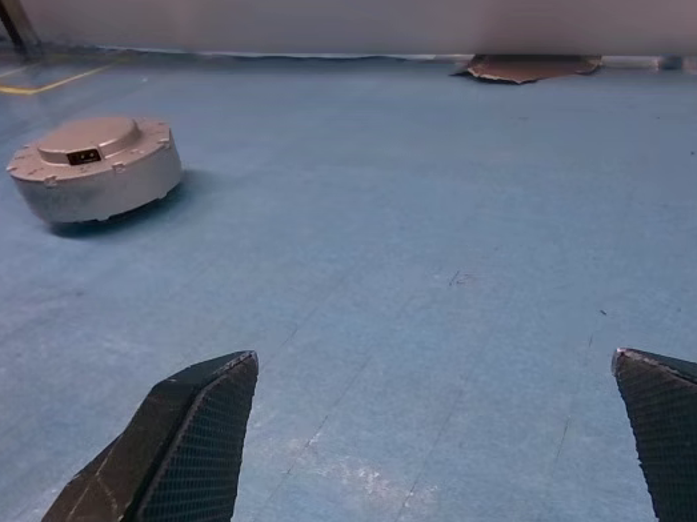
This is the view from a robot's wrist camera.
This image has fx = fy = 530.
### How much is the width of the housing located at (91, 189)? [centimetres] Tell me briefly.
The real width of the housing located at (91, 189) is roughly 10 centimetres.

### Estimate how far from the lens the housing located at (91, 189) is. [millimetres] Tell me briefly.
The range from the camera to the housing located at (91, 189) is 319 millimetres.

